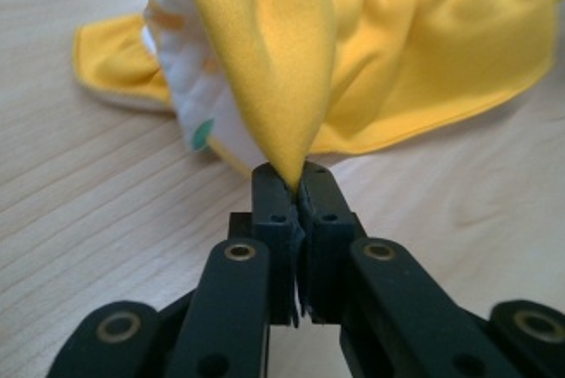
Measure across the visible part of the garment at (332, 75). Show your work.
Physical size ≈ 22.0 cm
Edges: (76, 75), (541, 75)
Apparent size = 541 - 76 = 465 px
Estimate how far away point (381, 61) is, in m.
0.160
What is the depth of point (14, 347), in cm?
12.2
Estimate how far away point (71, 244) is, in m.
0.140
